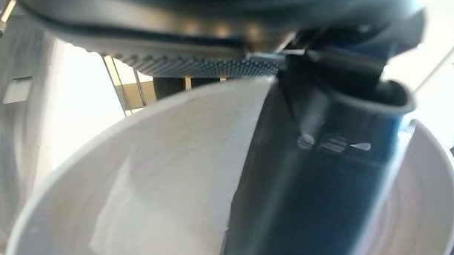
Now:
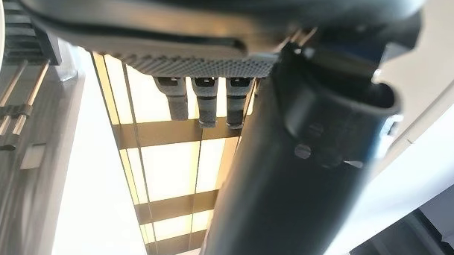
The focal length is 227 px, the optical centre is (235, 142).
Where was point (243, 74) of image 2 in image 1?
on the gripper
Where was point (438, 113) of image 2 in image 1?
out of view
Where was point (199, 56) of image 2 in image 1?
on the gripper
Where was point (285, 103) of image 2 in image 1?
on the gripper
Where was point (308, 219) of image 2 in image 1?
on the gripper
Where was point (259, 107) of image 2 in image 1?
on the gripper
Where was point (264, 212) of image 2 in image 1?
on the gripper
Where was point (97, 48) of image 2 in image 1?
on the gripper
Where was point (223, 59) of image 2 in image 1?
on the gripper
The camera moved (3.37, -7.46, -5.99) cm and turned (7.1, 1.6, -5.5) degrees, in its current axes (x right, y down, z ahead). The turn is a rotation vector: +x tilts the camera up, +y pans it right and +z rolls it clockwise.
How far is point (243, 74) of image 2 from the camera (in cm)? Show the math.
Same point in image 1: it moves with the camera, so can't triangulate
Depth ≈ 8.0 cm
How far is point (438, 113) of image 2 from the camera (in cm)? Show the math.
Same point in image 1: out of view, so can't triangulate
Depth ≈ 67.1 cm
